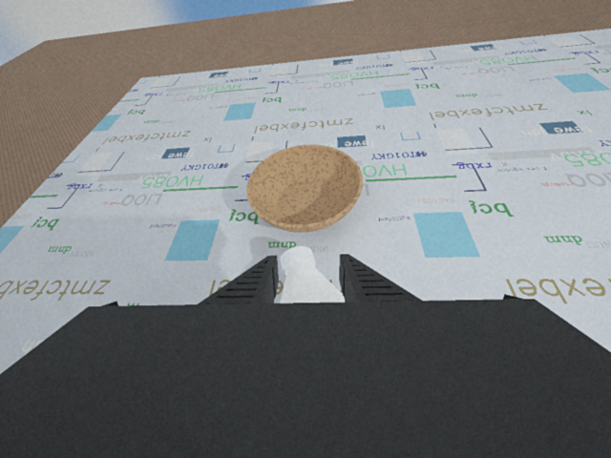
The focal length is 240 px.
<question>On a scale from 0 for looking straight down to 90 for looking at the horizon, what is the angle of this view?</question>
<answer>about 36 degrees</answer>
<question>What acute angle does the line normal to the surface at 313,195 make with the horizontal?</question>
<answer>about 90 degrees</answer>
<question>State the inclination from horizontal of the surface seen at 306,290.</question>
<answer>about 25 degrees</answer>
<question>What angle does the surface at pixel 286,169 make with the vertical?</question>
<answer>about 36 degrees</answer>
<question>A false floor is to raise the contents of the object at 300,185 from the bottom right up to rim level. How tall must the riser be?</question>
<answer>about 0.04 meters</answer>
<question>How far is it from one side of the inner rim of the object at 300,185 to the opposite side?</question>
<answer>about 0.12 meters</answer>
